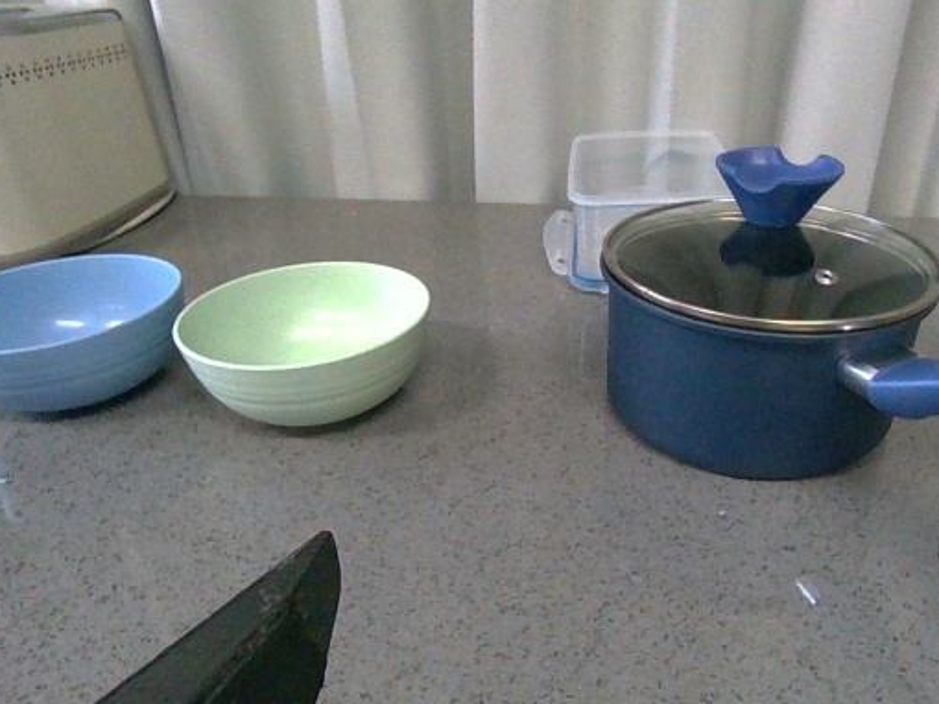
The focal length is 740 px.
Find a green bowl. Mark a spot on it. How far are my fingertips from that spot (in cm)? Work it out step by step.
Where the fingertips would meet: at (625, 553), depth ≈ 10.0 cm
Green bowl: at (305, 343), depth ≈ 46.2 cm
Ahead = object depth - fingertip depth = 46.2 - 10.0 = 36.2 cm
Right of the fingertips ≈ -17.3 cm
Down from the fingertips ≈ -5.1 cm
Distance = sqrt(ahead^2 + right^2 + down^2) = sqrt(36.2^2 + (-17.3)^2 + (-5.1)^2) = 40.4 cm
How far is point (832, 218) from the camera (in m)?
0.404
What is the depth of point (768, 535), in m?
0.329
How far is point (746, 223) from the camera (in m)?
0.371
